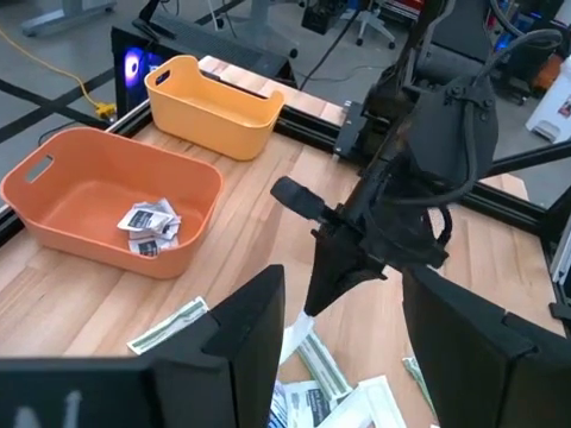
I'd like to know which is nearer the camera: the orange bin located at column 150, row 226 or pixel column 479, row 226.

The orange bin located at column 150, row 226

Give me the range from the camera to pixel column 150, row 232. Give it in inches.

18.7 in

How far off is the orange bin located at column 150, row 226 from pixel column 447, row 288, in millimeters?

438 mm

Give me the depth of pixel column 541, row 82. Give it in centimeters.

343.2 cm

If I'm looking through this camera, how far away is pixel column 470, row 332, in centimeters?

6.7 cm

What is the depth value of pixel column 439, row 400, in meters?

0.081 m

